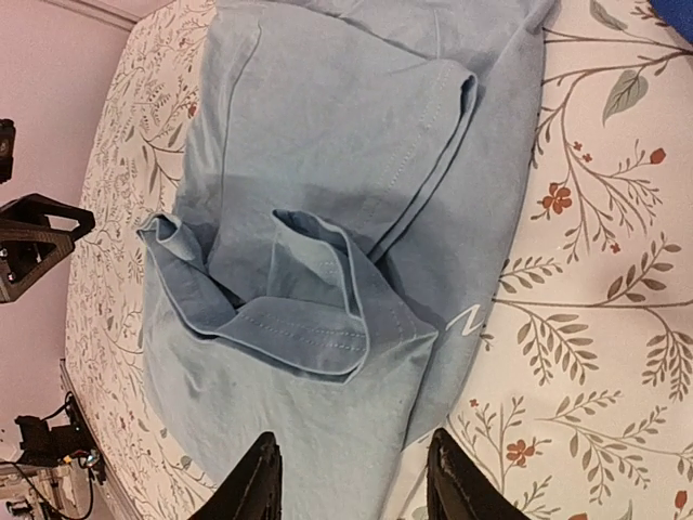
Looking at this photo, is the spot at pixel (308, 52) farther from the camera than the spot at pixel (162, 21)?
Nope
Give me the range from the camera to the spot at pixel (593, 407).
12 cm or so.
Between the spot at pixel (410, 230) and the spot at pixel (60, 209), which is at greater depth?
The farther one is the spot at pixel (60, 209).
Estimate the distance between the camera and the spot at pixel (528, 159).
Depth: 15 cm.
